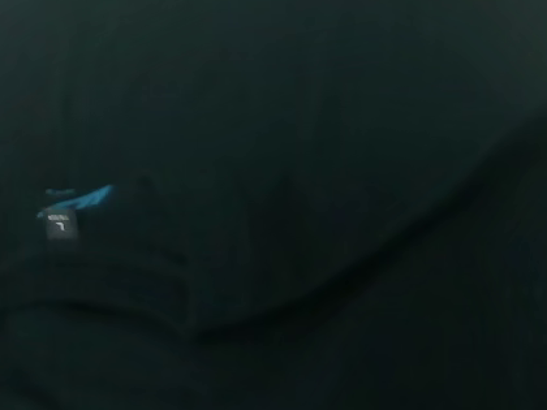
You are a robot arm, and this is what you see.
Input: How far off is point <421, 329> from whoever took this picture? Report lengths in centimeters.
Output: 26.9 cm
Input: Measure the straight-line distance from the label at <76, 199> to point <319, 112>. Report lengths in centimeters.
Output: 13.4 cm
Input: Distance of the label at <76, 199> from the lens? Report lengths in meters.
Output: 0.400 m
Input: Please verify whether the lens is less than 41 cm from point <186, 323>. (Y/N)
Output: Y
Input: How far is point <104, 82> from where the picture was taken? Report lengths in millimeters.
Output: 445 mm
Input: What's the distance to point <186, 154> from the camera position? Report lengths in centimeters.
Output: 37.9 cm
